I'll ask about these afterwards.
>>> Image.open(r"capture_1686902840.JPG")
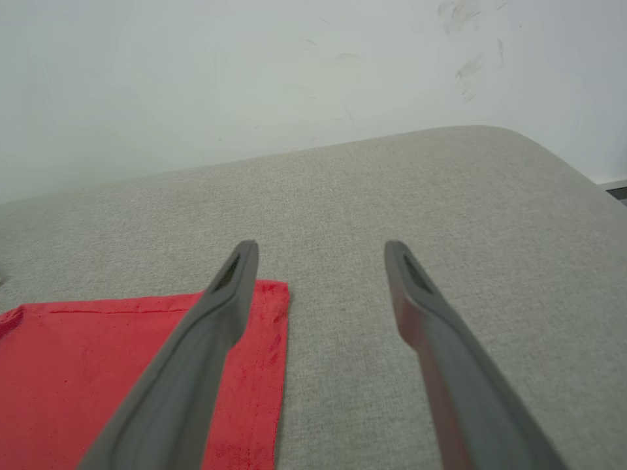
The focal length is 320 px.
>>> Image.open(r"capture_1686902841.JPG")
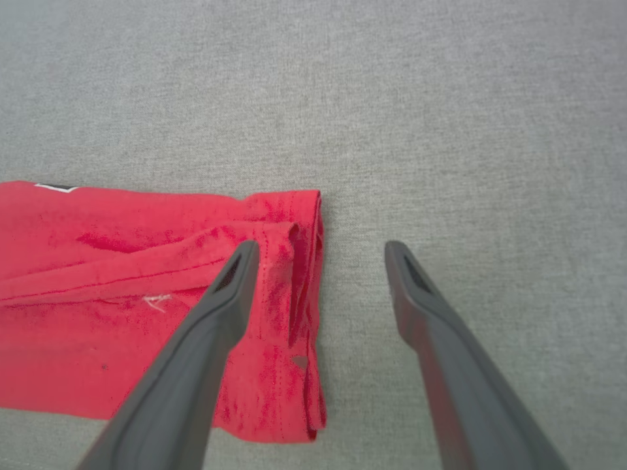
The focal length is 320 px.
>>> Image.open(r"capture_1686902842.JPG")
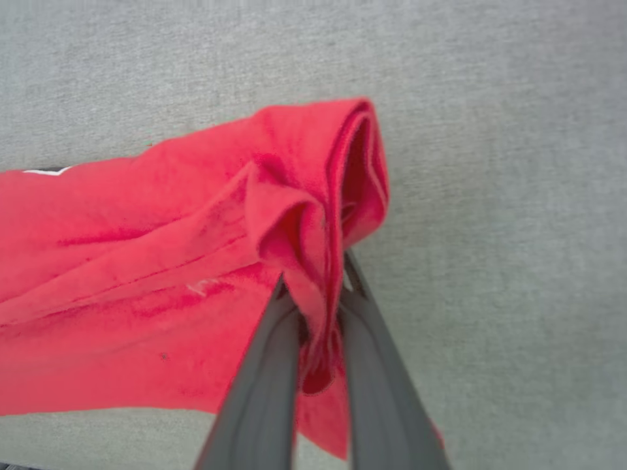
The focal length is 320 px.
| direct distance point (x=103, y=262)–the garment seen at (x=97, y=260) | 0.005 metres. |
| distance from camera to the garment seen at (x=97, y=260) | 0.154 metres. |
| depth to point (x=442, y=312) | 0.142 metres. |
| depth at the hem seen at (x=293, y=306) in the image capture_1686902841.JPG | 0.147 metres. |
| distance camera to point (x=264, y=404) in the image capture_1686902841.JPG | 0.148 metres. |
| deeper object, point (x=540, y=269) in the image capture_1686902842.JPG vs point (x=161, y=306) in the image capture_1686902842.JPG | Point (x=161, y=306) in the image capture_1686902842.JPG. |
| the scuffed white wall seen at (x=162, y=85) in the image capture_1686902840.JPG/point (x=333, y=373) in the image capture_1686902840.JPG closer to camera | Point (x=333, y=373) in the image capture_1686902840.JPG. |
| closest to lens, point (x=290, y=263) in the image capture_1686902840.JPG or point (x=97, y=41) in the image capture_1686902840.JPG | Point (x=290, y=263) in the image capture_1686902840.JPG. |
